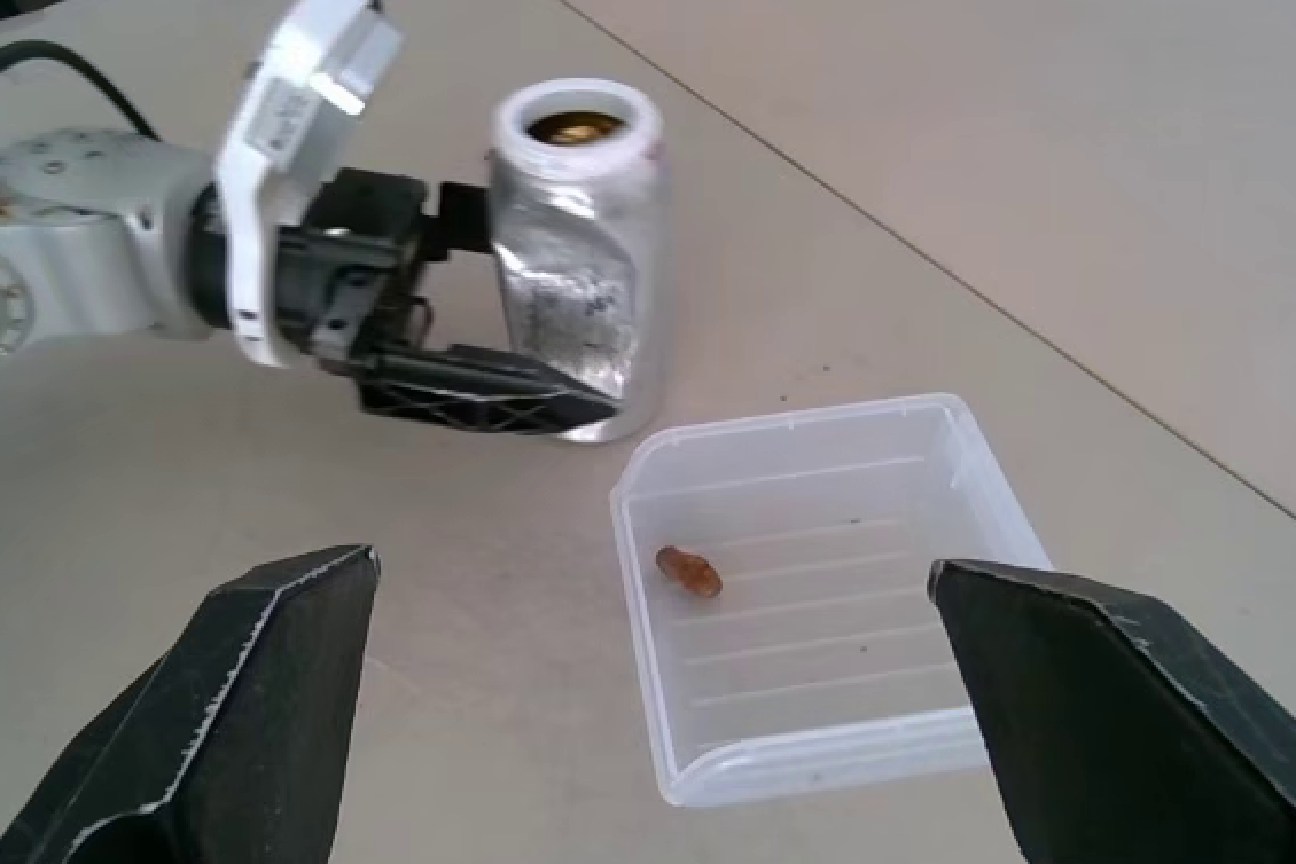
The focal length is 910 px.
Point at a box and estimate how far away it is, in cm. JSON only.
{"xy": [810, 679], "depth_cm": 25.4}
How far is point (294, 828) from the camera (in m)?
0.075
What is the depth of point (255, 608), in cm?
7.4
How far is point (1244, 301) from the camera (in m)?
0.335
